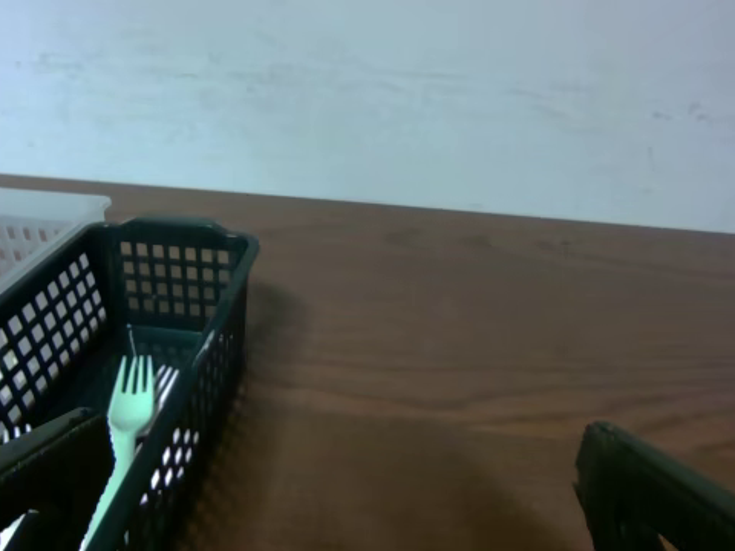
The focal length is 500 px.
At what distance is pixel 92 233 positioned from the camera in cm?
33.5

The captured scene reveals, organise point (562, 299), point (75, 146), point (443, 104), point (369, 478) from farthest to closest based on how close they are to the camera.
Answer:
point (75, 146), point (443, 104), point (562, 299), point (369, 478)

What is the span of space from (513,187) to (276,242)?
0.282 m

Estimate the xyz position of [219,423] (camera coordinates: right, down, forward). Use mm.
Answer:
(-93, 93, 309)

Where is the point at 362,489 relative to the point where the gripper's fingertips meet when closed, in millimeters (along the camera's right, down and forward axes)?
(2, 85, 184)

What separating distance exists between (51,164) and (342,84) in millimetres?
386

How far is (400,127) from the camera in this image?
0.553 metres

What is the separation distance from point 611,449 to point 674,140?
0.572 meters

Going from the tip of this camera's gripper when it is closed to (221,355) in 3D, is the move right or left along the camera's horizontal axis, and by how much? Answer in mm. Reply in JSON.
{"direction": "left", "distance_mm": 83}

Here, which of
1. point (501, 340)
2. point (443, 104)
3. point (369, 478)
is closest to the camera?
point (369, 478)

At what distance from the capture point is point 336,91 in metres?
0.533

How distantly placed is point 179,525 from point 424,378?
0.603 feet

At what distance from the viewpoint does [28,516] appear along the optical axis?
2.81 inches

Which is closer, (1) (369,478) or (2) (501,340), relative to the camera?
(1) (369,478)

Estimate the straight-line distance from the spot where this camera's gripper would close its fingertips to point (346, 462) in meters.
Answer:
0.211

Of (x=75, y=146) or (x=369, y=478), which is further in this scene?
(x=75, y=146)

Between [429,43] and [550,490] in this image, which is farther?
[429,43]

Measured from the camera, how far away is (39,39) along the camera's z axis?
52.1 centimetres

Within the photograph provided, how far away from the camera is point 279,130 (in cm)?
56.0

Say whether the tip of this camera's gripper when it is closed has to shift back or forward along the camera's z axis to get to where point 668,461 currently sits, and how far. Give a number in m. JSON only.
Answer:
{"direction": "back", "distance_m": 0.017}

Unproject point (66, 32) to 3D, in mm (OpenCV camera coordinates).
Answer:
(-327, -264, 516)

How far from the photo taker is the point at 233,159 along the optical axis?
0.583m

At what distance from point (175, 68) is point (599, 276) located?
19.52 inches

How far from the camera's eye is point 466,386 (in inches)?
14.01

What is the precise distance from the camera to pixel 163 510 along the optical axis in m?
0.224

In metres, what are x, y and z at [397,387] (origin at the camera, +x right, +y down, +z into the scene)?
(0.020, 0.078, 0.349)

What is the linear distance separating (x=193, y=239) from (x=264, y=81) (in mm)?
265
